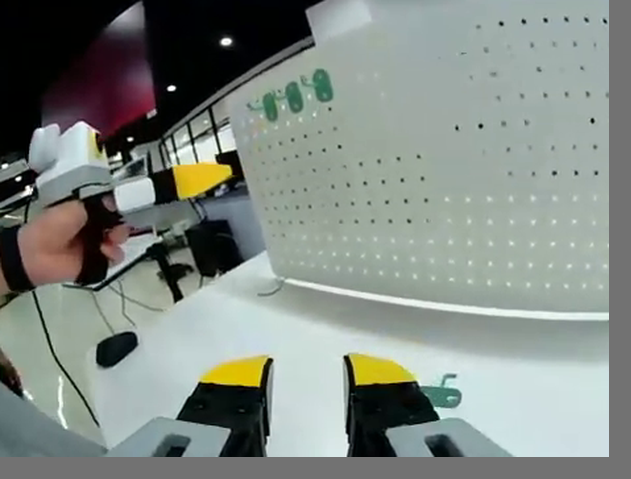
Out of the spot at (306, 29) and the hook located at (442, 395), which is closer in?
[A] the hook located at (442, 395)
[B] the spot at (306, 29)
A
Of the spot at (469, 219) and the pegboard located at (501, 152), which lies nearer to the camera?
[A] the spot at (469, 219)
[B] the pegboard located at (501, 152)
B
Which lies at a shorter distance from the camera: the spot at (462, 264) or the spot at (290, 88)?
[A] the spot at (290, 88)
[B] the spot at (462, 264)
B
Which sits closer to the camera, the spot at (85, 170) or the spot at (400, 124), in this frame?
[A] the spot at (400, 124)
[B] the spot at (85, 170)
B
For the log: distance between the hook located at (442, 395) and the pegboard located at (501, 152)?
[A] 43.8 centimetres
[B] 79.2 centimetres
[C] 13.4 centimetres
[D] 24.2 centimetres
D
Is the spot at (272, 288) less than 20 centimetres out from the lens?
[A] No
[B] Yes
A
